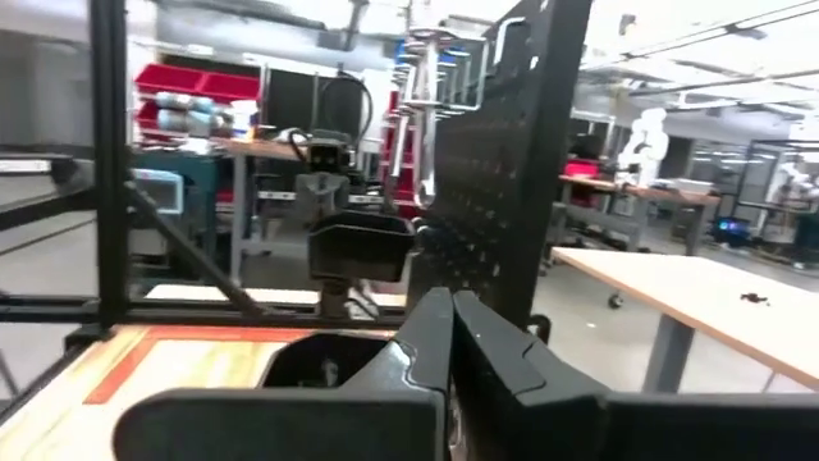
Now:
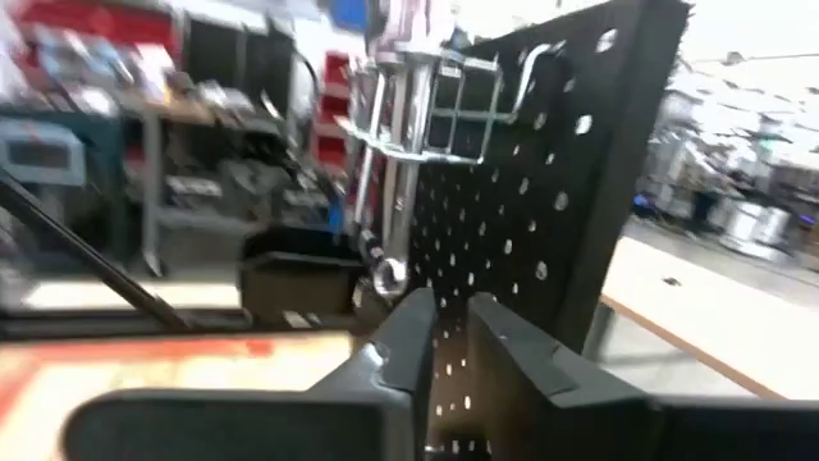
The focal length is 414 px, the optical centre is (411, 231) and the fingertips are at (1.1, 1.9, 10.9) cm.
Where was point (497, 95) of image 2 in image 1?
[485, 57]
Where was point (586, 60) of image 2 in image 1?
[535, 19]
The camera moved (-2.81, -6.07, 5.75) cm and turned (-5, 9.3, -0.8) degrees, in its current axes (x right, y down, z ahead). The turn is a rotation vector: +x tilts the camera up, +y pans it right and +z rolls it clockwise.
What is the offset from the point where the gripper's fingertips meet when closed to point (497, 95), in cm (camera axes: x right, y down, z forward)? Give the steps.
Same point in image 1: (485, 57)
Lens distortion: small
Corrected for the turn = (485, 57) rotated by (5, -9.3, 0.8) degrees = (421, 17)
Parallax in y = 17 - 95 = -78 px
Pixels from centre = 17 - 231 = -214 px
Depth = (focal length · move down - pixels from centre · move ahead) / parallax = (414 · (-6.07) - (-214) · 5.75) / (-78) = (-2512.98 - (-1230.5)) / (-78) = -1282.48 / (-78) = 16.4 cm
Right of the camera = (x - centre x) · depth / focal length = (497 - 411) · 16.4 / 414 = 3.4 cm
Down from the camera = (y - centre y) · depth / focal length = (95 - 231) · 16.4 / 414 = -5.4 cm
Offset = (right, down, depth) - fingertips = (3.4, -5.4, 16.4) - (1.1, 1.9, 10.9) = (2.3, -7.3, 5.5) cm
If I closed now, would that point be between the fingertips? no
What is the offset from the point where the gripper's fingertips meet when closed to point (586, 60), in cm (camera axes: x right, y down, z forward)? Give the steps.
Same point in image 1: (535, 19)
Lens distortion: small
Corrected for the turn = (535, 19) rotated by (5, -9.3, 0.8) degrees = (472, -19)
Parallax in x = 472 - 586 = -114 px
Pixels from centre = 472 - 411 = 61 px
Depth = (focal length · move right - pixels from centre · move ahead) / parallax = (414 · (-2.81) - 61 · 5.75) / (-114) = (-1163.34 - 350.75) / (-114) = -1514.09 / (-114) = 13.3 cm
Right of the camera = (x - centre x) · depth / focal length = (586 - 411) · 13.3 / 414 = 5.6 cm
Down from the camera = (y - centre y) · depth / focal length = (60 - 231) · 13.3 / 414 = -5.5 cm
Offset = (right, down, depth) - fingertips = (5.6, -5.5, 13.3) - (1.1, 1.9, 10.9) = (4.5, -7.4, 2.4) cm
If I closed now, would that point be between the fingertips? no
